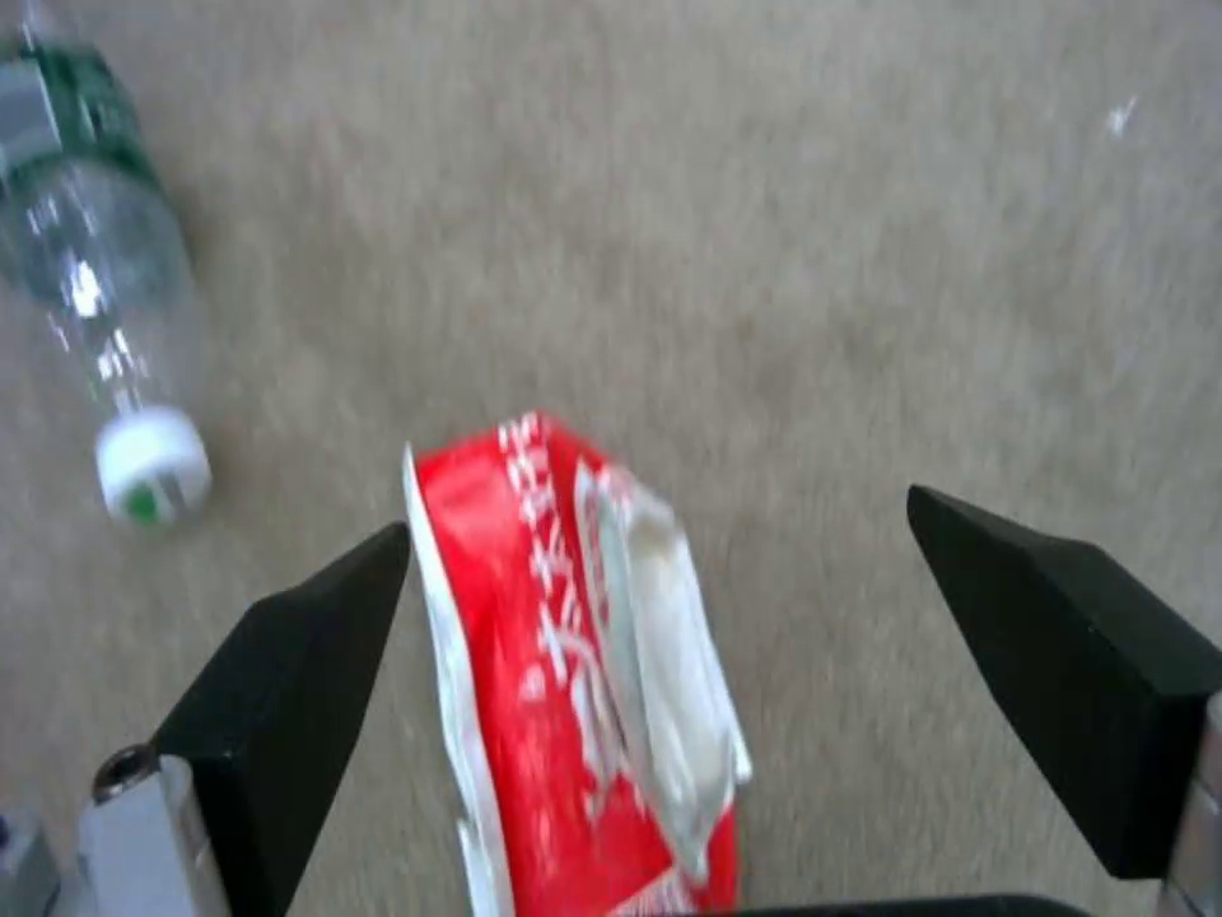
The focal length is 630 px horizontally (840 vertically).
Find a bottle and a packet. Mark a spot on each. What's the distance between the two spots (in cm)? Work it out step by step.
Bottle: at (91, 280), depth ≈ 23.5 cm
Packet: at (579, 664), depth ≈ 20.5 cm
Gap in the image plane ≈ 21.3 cm
Depth gap = 23.5 - 20.5 = 3.0 cm
Distance = √(gap in the image plane² + depth gap²) = √(21.3² + 3.0²) = 21.5 cm
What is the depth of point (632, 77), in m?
0.345
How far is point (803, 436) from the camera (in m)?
0.266
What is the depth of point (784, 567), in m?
0.243
